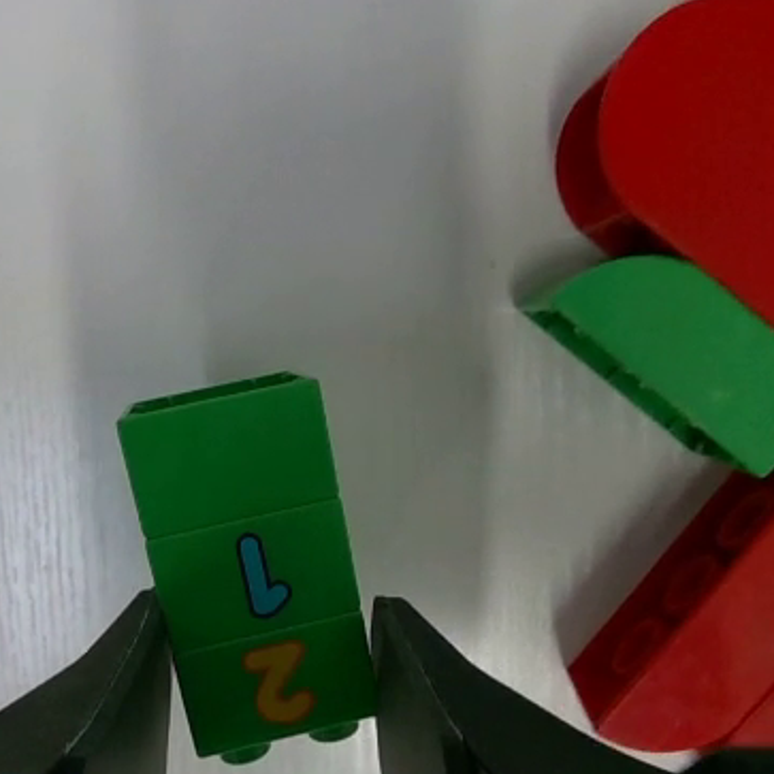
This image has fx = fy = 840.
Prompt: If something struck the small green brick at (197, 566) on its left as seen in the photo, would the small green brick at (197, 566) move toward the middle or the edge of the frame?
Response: the middle

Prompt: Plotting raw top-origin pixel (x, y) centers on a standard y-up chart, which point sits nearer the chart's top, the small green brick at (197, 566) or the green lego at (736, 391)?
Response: the small green brick

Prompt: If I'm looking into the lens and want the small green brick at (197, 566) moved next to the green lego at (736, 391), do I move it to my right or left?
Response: left

